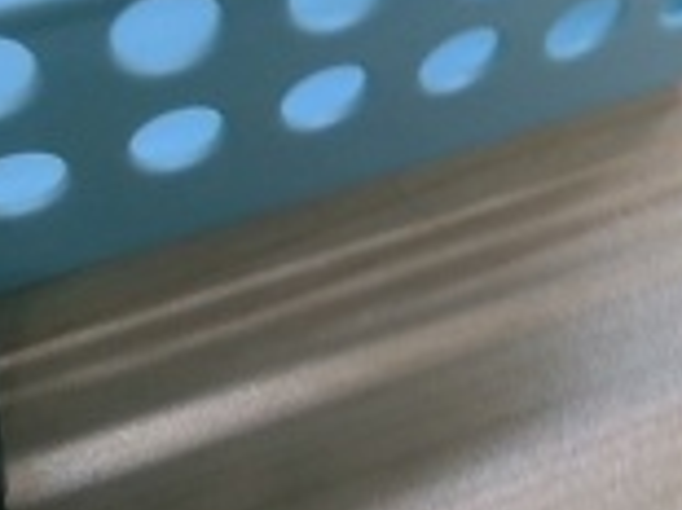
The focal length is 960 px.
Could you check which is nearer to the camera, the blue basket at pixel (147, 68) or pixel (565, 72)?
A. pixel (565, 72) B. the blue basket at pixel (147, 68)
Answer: B
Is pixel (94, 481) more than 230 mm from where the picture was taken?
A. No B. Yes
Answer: A
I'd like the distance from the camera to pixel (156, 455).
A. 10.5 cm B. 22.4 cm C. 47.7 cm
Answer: A
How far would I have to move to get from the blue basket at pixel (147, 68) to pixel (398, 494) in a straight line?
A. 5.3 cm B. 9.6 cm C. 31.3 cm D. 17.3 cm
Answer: A
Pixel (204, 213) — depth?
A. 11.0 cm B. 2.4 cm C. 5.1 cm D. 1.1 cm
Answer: A
